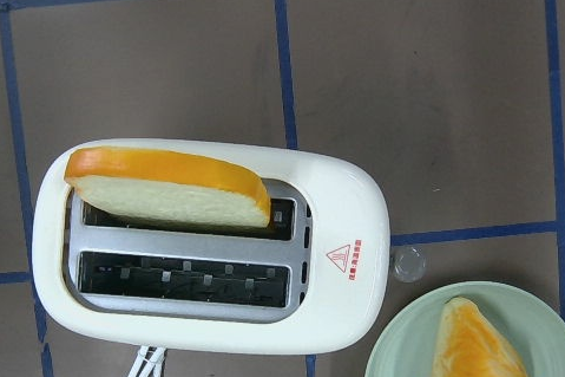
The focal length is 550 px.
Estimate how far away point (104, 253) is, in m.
0.347
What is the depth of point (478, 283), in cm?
47.7
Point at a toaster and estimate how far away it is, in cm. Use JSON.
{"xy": [295, 286], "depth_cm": 33.8}
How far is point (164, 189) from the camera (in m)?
0.269
